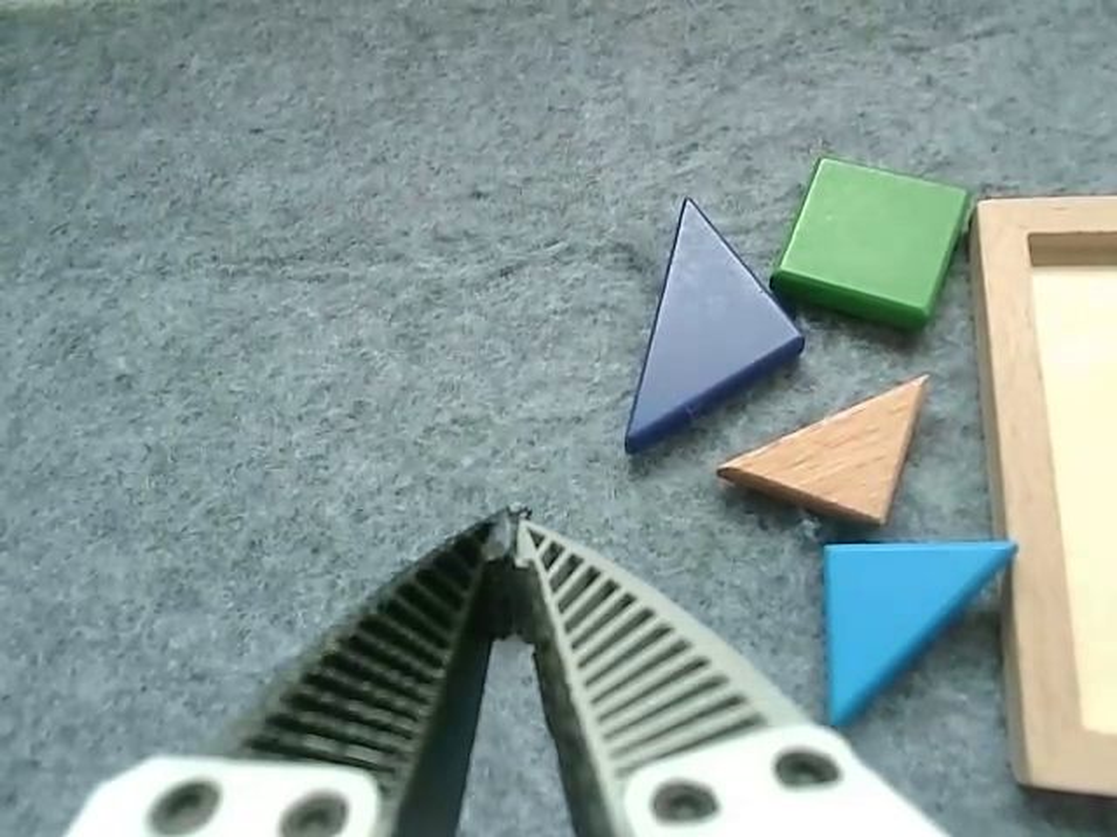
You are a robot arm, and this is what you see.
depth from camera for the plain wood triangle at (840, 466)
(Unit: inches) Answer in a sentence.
The photo places the plain wood triangle at (840, 466) at a depth of 6.3 inches.

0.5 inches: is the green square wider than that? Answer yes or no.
yes

